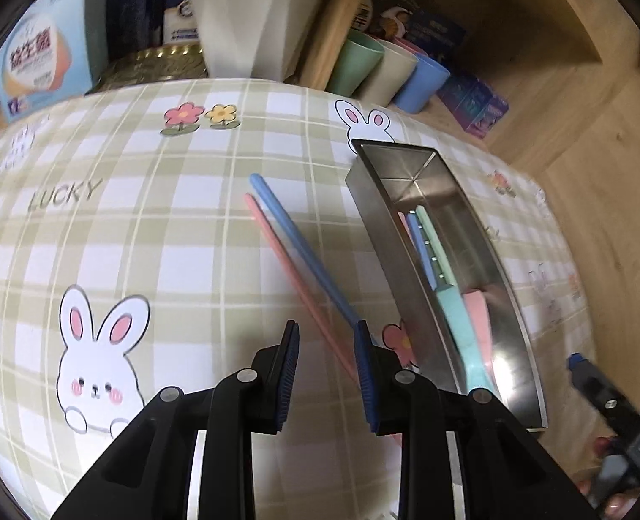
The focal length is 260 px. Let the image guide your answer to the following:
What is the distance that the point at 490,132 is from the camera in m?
0.43

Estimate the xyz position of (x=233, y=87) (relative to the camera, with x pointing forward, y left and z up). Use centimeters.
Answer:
(22.9, 9.6, 19.0)

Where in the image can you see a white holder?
[247, 26]

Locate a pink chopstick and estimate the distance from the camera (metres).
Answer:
(276, 246), 0.168 metres

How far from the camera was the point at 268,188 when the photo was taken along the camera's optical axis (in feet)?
0.60

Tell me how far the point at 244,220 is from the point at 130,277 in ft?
0.28

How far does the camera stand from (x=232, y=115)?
8.52 inches

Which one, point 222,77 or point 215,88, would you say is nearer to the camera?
point 215,88

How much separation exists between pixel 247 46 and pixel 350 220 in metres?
0.23

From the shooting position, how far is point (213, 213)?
0.545 ft

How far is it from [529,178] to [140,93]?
70.4cm

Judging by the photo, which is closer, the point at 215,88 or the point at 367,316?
the point at 367,316

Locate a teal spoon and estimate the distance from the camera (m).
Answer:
(454, 322), 0.157 m

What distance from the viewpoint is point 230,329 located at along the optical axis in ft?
0.45

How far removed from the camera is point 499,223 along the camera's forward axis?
0.28m

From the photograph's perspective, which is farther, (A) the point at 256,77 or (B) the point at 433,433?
(A) the point at 256,77

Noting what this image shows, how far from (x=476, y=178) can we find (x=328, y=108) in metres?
0.23

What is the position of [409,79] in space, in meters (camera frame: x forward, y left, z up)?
(0.327, -0.142, 0.291)

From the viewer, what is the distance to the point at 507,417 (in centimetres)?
5.1

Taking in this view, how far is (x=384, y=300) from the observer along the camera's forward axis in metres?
0.17
